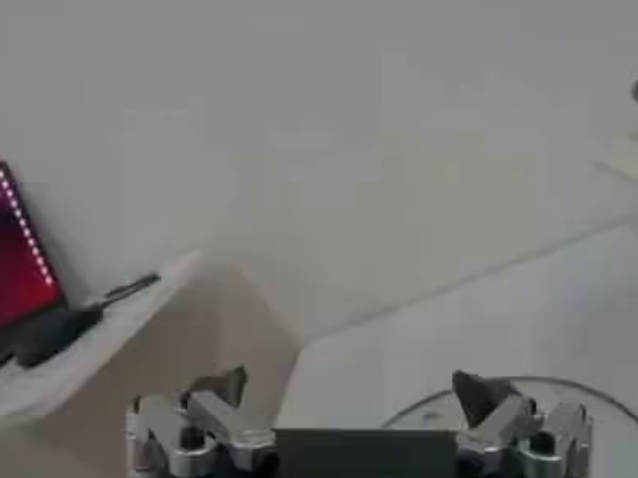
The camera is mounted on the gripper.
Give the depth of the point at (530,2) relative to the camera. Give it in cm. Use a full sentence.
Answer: From the viewpoint of this photo, the point at (530,2) is 63.0 cm away.
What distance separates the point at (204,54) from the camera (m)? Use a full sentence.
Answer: From where the picture was taken, the point at (204,54) is about 0.714 m away.
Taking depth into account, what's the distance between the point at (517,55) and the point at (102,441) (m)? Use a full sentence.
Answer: As the crow flies, the point at (517,55) to the point at (102,441) is 0.927 m.
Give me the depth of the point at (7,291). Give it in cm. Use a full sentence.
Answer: Looking through the camera, the point at (7,291) is about 83.3 cm away.
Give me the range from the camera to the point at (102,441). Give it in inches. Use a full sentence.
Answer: The point at (102,441) has a depth from the camera of 38.0 in.
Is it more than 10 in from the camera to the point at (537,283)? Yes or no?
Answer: yes
